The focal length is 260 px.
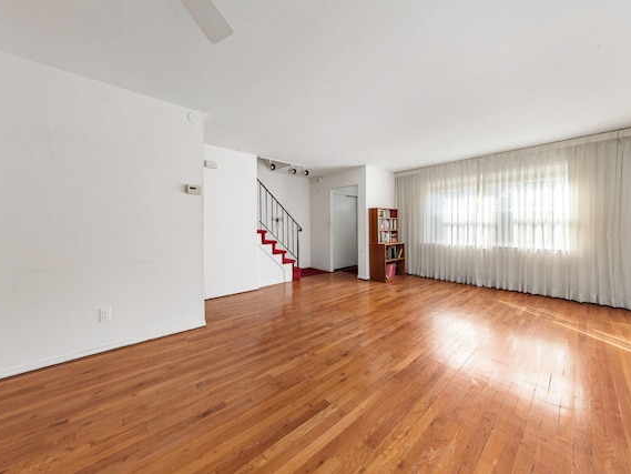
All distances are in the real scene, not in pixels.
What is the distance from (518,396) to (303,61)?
309cm

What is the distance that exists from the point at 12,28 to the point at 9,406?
272 cm

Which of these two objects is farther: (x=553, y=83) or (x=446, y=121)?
(x=446, y=121)

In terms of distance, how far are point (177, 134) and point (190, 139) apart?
0.14 meters

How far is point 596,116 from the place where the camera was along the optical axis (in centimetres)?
339

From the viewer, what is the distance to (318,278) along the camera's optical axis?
6.18 metres

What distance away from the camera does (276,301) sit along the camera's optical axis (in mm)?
4239

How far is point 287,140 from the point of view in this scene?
4.18m

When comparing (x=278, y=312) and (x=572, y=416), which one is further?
(x=278, y=312)

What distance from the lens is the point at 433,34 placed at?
1908 millimetres

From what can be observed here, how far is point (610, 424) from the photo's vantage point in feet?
5.51

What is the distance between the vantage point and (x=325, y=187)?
6909 mm

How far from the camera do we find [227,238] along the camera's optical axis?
455 cm

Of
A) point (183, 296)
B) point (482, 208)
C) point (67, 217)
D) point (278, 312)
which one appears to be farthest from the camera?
point (482, 208)

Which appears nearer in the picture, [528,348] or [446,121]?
[528,348]

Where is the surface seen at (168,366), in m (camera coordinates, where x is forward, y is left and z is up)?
(2.25, 1.34, -1.17)

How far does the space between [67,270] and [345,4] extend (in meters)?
3.16

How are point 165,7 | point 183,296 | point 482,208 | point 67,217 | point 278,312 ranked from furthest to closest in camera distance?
point 482,208, point 278,312, point 183,296, point 67,217, point 165,7

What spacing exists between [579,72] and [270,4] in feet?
9.14

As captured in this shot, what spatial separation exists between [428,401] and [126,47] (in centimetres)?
353

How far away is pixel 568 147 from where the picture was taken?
169 inches

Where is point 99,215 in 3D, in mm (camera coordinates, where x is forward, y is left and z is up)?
(2472, 2183, 211)

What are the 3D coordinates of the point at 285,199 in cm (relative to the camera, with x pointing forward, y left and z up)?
(674, 82, 99)
